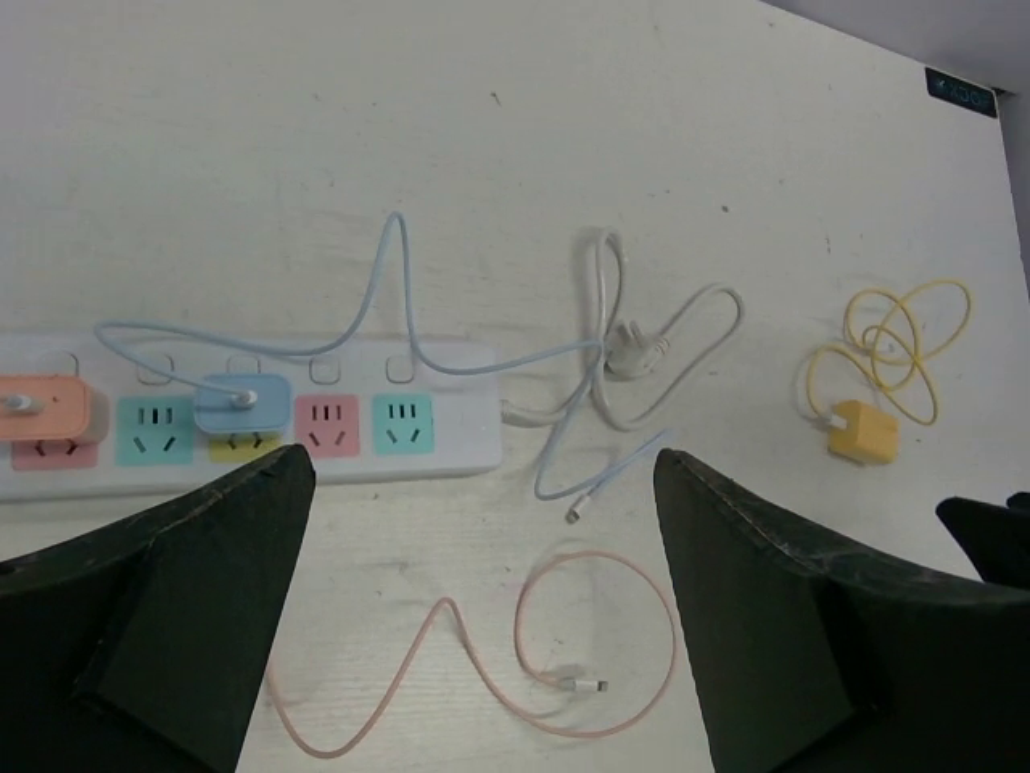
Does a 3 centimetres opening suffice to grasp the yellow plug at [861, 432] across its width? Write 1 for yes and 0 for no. 0
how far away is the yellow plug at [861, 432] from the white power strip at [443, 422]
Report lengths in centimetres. Estimated: 33.8 centimetres.
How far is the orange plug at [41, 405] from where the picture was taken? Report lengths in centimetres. Depth: 26.0 centimetres.
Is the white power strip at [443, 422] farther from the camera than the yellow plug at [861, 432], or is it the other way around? Farther: the yellow plug
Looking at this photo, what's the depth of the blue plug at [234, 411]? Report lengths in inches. It's 11.3 inches away.
